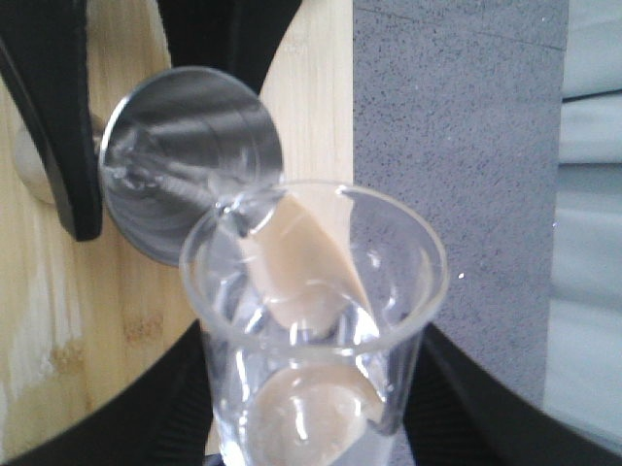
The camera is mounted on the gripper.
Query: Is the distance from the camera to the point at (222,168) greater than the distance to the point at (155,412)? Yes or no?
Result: Yes
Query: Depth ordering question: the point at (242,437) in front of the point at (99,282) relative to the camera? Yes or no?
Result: Yes
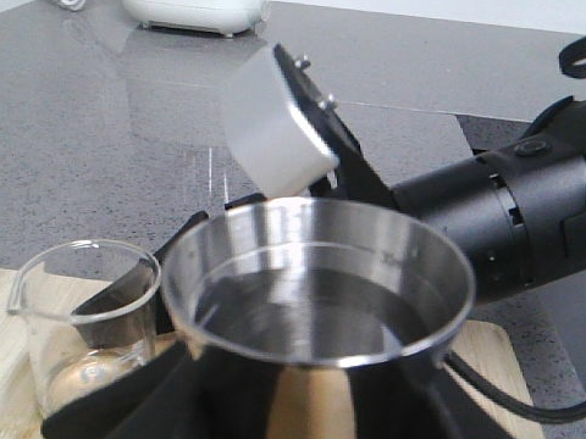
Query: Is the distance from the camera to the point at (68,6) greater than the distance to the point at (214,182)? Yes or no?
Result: Yes
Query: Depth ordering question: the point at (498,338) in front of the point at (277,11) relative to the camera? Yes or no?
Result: Yes
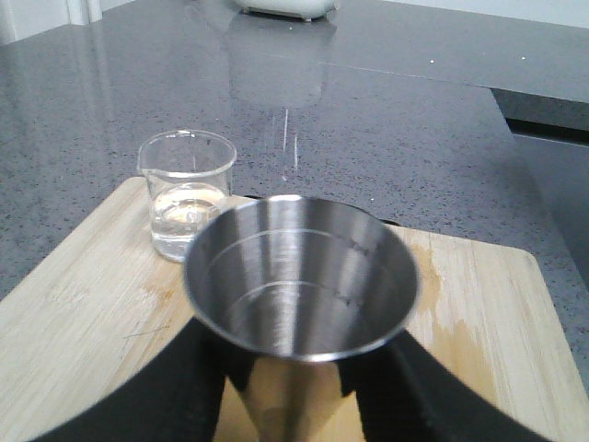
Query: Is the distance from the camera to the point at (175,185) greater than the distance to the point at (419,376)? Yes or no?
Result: Yes
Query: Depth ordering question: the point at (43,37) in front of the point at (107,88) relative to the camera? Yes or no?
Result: No
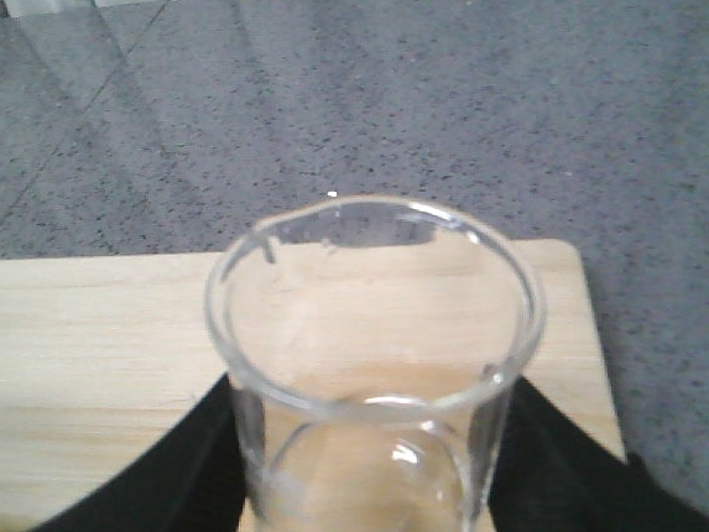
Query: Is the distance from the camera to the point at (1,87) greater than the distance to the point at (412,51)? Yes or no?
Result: Yes
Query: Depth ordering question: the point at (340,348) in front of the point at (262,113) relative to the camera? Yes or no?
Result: Yes
